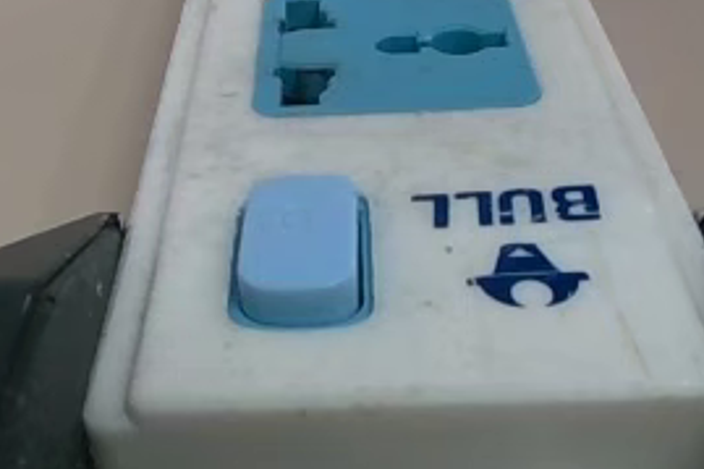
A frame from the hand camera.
> Looking at this photo, what's the depth of the blue switch at pixel (302, 237)? No need to be exact.
It's about 0.09 meters away.
> how wide would u say the blue switch at pixel (302, 237) is
No need to be exact.
0.01 meters or so.
